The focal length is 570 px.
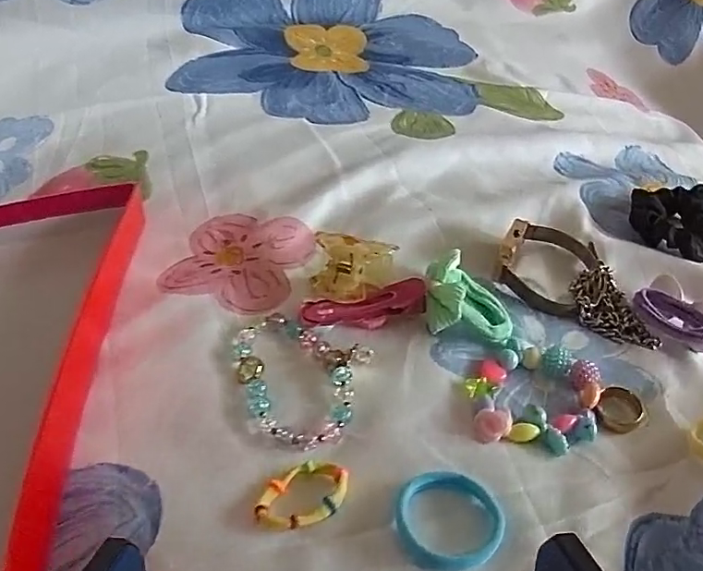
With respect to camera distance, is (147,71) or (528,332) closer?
(528,332)

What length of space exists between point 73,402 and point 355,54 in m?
0.429

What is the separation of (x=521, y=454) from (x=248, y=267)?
0.165 meters

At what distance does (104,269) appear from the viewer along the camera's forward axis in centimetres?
25.5

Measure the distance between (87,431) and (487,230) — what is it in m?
0.233

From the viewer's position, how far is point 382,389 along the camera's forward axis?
237mm

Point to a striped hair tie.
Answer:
(302, 496)

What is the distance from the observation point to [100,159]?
1.262 ft

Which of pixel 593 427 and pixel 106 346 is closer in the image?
pixel 593 427

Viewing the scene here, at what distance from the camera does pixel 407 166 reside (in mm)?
372

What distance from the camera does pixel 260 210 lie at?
334 mm

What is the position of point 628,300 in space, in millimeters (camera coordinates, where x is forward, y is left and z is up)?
(291, -151, -3)

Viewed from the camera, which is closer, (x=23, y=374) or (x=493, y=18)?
(x=23, y=374)

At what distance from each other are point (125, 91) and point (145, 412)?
334mm

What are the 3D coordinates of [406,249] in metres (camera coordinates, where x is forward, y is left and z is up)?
(0.310, -0.029, 0.020)

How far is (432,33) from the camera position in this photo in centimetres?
54.8

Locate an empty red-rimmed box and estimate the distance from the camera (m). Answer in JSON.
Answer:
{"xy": [65, 386], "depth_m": 0.201}

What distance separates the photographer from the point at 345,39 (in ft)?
1.723

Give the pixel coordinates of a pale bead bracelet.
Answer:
[295, 386]

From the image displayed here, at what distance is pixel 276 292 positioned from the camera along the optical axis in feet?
0.931

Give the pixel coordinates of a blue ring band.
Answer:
(447,521)

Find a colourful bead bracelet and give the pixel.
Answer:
(527, 394)
